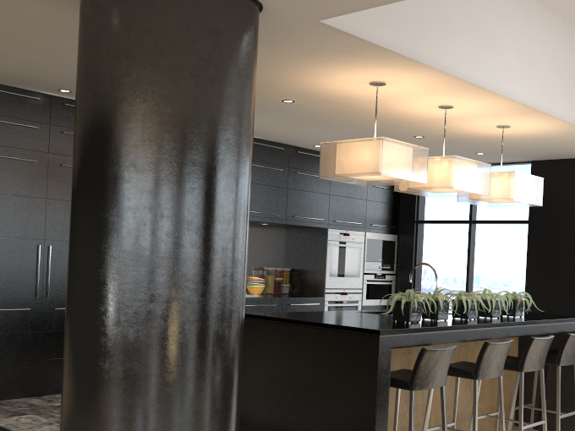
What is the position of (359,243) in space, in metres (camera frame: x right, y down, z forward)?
(0.90, 0.35, 9.25)

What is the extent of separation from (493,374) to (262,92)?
8.95 feet

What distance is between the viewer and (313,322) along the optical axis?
15.6 ft

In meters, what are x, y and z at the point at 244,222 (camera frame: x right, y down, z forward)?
(-0.21, 0.04, 3.71)

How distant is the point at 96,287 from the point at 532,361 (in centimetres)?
364

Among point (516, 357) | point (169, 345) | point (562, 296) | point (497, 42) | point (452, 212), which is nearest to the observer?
point (169, 345)

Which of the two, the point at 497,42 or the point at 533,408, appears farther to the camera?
the point at 533,408

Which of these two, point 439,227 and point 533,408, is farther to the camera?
point 439,227

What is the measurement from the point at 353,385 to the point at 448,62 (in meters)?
2.20

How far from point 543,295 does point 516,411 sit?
6.36ft

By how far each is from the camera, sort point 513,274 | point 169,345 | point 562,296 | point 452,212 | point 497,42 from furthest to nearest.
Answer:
point 452,212 → point 513,274 → point 562,296 → point 497,42 → point 169,345

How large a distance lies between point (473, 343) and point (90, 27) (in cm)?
418

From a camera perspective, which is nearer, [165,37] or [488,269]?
[165,37]

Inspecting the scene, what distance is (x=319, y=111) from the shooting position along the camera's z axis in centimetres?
642

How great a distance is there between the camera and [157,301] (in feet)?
11.4

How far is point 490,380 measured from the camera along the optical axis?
6.54 meters

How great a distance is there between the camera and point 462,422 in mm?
6189

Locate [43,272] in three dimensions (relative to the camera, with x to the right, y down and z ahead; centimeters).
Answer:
(-202, 48, 621)

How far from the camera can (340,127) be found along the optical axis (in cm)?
713

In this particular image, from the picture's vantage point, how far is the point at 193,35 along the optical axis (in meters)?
3.56

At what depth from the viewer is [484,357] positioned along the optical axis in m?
5.15

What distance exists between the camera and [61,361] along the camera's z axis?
6.30 m

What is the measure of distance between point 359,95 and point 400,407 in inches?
94.1
